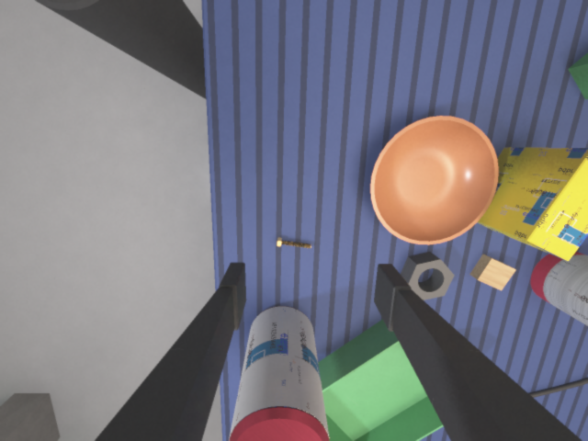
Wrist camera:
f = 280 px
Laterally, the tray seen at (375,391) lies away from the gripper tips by nine centimetres to the right.
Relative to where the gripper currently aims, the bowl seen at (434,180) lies twelve centimetres to the right and three centimetres up.
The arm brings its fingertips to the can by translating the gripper two centimetres to the left, ten centimetres down and four centimetres forward.
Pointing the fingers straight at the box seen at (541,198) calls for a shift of seventeen centimetres to the right and two centimetres up.
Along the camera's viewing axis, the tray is thirty-two centimetres out.
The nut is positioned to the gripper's right.
